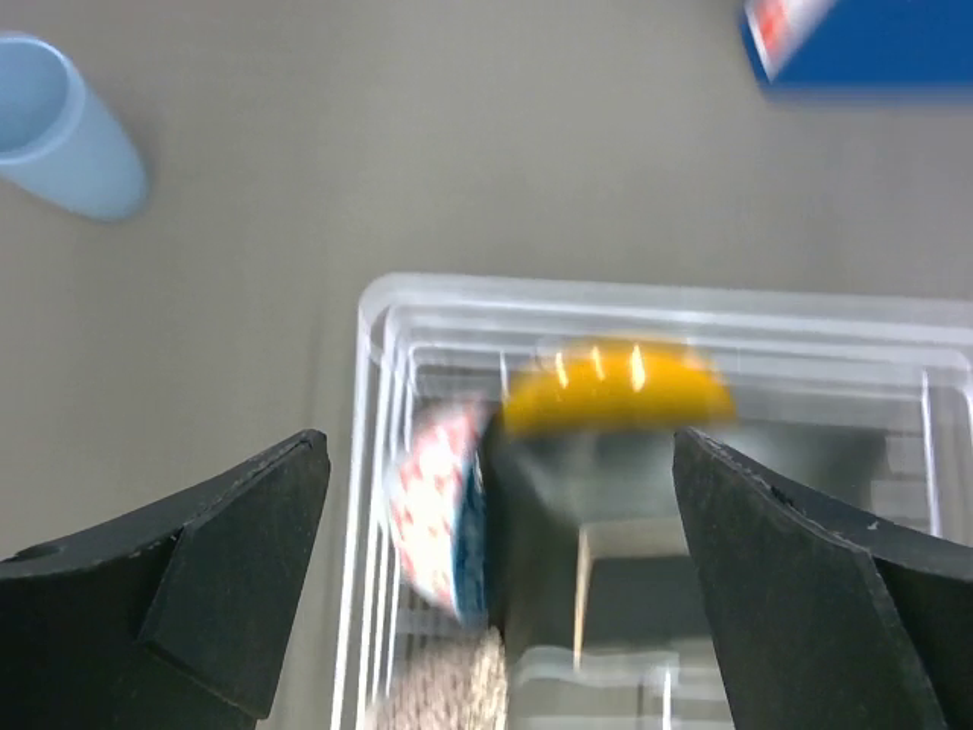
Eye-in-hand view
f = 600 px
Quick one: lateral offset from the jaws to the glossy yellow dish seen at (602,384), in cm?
Roughly 5.3 centimetres to the right.
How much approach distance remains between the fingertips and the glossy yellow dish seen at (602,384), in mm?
I'd say 108 millimetres.
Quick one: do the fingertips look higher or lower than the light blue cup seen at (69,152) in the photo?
In the photo, the fingertips appear lower than the light blue cup seen at (69,152).
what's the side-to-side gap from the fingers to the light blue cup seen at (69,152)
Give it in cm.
About 25.1 centimetres to the left.
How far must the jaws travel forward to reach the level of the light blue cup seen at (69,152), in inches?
Still 9.1 inches.
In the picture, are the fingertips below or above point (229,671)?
In the picture, the fingertips are above point (229,671).
